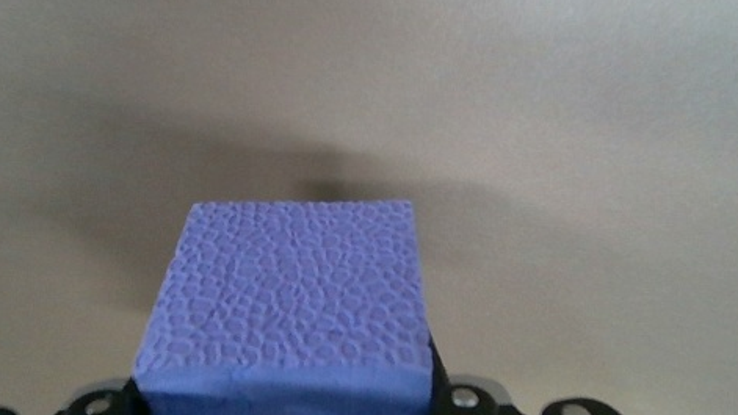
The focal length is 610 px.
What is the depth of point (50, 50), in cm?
19.1
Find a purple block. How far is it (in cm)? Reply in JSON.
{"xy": [284, 365], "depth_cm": 11.1}
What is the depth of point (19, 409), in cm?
24.2
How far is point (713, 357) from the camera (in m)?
0.221
